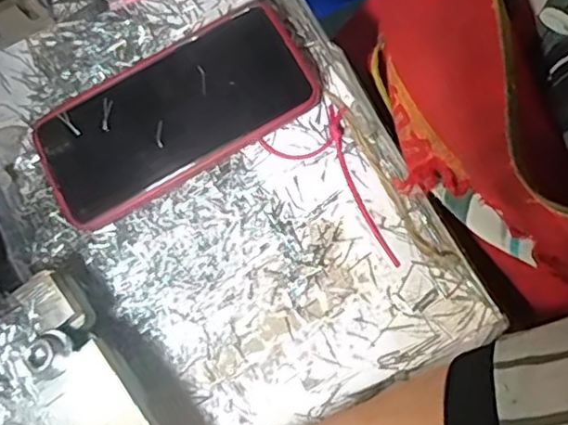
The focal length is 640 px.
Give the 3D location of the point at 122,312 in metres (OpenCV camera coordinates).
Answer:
(-0.089, 0.054, 0.370)

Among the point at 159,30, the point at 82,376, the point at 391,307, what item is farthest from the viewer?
the point at 159,30

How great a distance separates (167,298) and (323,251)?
0.297 feet

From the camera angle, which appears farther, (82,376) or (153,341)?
(153,341)

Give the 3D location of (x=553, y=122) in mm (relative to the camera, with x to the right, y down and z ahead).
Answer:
(104, -35, 237)

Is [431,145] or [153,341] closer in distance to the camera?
[431,145]

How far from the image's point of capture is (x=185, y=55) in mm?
377

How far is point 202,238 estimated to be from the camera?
37.2cm

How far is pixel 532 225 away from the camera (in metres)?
0.290

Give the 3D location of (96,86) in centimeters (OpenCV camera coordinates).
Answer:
(-11.4, -7.7, 39.3)

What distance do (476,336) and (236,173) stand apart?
0.529 feet

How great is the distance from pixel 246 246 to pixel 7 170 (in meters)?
0.155

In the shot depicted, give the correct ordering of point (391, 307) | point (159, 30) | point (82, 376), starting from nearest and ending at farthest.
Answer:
1. point (82, 376)
2. point (391, 307)
3. point (159, 30)

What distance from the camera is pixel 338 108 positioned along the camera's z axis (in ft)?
1.225

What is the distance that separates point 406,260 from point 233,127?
0.407ft

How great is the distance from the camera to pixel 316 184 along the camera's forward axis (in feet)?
1.215

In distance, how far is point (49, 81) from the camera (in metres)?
0.409

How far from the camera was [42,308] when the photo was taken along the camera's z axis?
31.1 centimetres

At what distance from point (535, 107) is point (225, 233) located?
0.632 ft

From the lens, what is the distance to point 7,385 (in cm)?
30.9

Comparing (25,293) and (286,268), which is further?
(286,268)

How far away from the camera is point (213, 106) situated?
0.372m
